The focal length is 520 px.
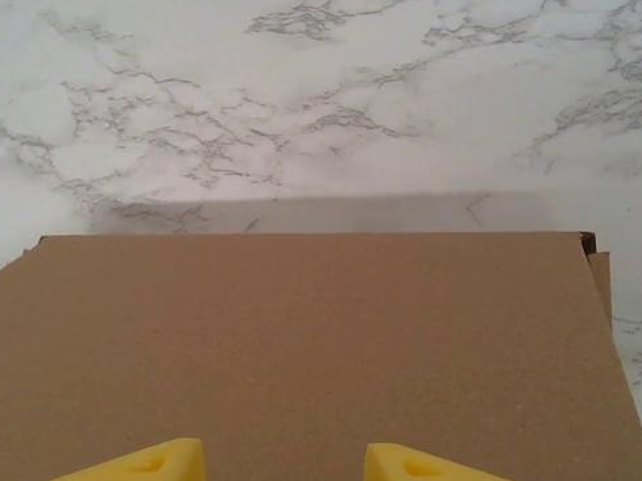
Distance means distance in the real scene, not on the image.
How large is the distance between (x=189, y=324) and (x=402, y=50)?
205mm

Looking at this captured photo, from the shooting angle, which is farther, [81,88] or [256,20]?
[81,88]

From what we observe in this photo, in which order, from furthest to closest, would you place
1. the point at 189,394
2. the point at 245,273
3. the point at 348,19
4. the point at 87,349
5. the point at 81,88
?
the point at 81,88, the point at 348,19, the point at 245,273, the point at 87,349, the point at 189,394

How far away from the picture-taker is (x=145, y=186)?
0.333m

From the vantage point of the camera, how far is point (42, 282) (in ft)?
0.812

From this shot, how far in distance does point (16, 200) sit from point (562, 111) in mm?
356

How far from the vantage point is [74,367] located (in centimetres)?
18.8

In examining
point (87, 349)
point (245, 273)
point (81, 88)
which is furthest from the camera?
point (81, 88)

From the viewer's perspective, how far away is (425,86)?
29.9 centimetres

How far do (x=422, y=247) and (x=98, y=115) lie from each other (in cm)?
26.3

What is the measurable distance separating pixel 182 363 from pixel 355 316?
0.214 feet

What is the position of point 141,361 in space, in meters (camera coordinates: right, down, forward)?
(-0.067, 0.045, 0.187)

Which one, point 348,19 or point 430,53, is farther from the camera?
point 348,19

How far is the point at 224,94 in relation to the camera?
33.7 centimetres

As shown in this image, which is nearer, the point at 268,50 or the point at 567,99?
the point at 567,99

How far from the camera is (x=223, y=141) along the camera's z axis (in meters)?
0.326

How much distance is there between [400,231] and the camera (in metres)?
0.277

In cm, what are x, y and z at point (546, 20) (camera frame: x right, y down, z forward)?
(12.0, -11.7, 29.1)

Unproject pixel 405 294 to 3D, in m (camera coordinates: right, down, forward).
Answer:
(0.032, 0.021, 0.199)

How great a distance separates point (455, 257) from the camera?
216mm

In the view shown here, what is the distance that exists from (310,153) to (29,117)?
234 millimetres

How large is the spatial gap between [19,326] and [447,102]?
243 mm

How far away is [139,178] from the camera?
0.337 m
